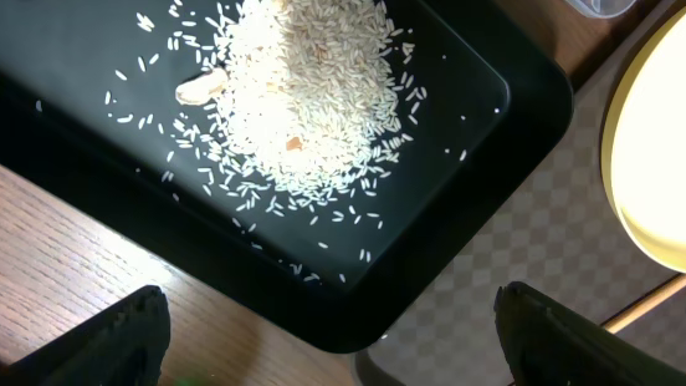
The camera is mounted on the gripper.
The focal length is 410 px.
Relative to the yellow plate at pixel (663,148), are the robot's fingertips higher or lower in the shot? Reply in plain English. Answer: The robot's fingertips are lower in the shot.
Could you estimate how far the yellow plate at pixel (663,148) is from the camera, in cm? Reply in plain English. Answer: It's roughly 24.7 centimetres from the lens.
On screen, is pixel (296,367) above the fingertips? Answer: No.
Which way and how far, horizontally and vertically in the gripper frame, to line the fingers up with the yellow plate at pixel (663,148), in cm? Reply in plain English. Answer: Move the gripper 20.6 centimetres to the right and 2.9 centimetres down.
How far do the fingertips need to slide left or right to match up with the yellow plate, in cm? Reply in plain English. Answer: Close to 20.6 centimetres to the right.
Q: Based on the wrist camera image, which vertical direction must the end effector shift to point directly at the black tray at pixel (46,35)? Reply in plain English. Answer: Camera frame says up.
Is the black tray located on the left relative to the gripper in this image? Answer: yes
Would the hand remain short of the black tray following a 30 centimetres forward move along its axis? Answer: no
